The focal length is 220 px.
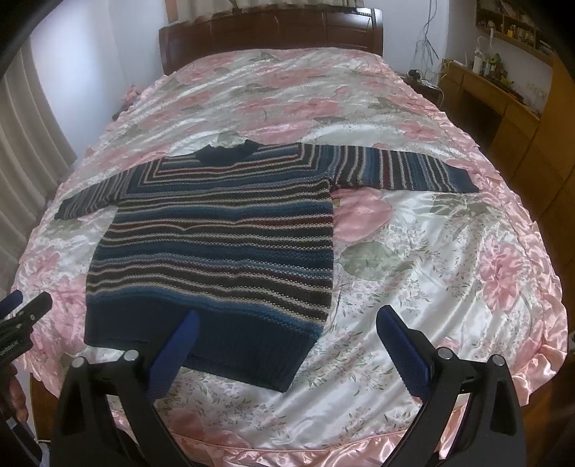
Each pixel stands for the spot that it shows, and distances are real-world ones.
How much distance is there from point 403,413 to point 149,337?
1.258 feet

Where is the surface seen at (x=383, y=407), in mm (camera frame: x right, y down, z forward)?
(127, 213, 208)

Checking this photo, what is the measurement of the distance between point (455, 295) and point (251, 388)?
333 mm

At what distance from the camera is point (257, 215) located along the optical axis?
1.337 feet

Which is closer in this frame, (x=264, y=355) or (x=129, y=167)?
(x=264, y=355)

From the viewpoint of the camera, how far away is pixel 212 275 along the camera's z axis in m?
0.340

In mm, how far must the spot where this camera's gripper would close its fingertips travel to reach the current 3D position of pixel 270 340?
171

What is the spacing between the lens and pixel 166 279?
12.93 inches

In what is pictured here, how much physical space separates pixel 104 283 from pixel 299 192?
1.423 ft

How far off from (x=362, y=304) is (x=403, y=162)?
1.202 feet

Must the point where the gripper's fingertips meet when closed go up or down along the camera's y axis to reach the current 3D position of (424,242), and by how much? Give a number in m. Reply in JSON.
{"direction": "up", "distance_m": 0.040}

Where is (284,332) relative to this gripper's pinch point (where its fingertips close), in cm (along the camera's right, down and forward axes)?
(-0.4, 8.0, 14.7)

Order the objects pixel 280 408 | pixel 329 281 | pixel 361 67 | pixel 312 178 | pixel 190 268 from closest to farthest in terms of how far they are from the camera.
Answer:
pixel 280 408 < pixel 329 281 < pixel 190 268 < pixel 312 178 < pixel 361 67

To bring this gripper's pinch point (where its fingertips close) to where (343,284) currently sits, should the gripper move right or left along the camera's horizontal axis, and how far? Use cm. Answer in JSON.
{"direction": "right", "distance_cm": 8.1}

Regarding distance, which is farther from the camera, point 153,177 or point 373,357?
point 153,177

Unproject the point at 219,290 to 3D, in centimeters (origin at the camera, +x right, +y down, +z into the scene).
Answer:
(-10.3, 7.0, 32.3)

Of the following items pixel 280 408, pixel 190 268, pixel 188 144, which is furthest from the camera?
pixel 188 144

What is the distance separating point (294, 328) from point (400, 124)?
68.9 centimetres

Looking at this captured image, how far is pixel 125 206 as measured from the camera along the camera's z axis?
1.456ft

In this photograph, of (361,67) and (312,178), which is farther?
(361,67)

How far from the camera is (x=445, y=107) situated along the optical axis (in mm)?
1232

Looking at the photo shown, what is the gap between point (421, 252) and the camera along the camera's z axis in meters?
0.323

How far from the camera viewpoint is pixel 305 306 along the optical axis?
29.4 cm

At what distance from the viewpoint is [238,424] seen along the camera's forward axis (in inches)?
8.41

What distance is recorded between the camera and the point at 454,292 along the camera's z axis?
270 mm

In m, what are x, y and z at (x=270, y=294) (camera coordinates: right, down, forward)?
(-0.023, 0.070, 0.306)

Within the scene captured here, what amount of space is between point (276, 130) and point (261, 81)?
1.893ft
